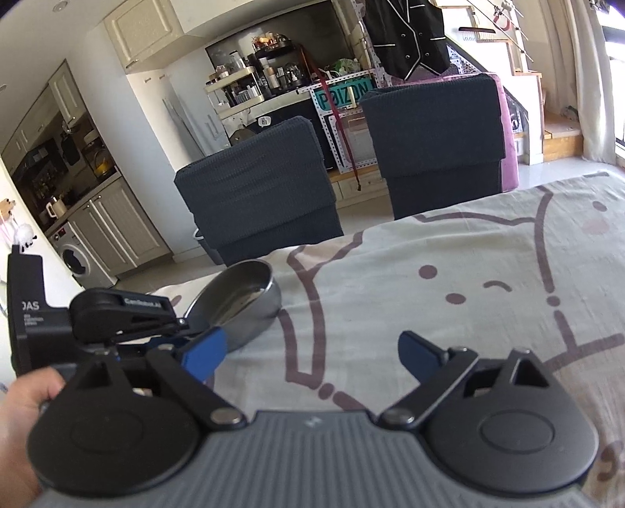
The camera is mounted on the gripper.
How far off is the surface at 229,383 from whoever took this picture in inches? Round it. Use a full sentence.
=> The surface at 229,383 has a depth from the camera of 10 inches.
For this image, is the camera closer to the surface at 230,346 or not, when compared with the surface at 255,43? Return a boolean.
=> True
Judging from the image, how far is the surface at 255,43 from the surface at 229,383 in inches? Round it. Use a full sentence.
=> The 3D distance between the surface at 255,43 and the surface at 229,383 comes to 74 inches.
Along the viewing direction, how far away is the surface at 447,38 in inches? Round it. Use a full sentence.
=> The camera's distance to the surface at 447,38 comes out to 46 inches.
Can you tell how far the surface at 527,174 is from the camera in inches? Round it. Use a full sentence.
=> The camera is separated from the surface at 527,174 by 62 inches.
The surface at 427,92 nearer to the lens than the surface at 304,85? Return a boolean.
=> True
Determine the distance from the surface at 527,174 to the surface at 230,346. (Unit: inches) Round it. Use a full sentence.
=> The estimated distance from the surface at 230,346 to the surface at 527,174 is 86 inches.
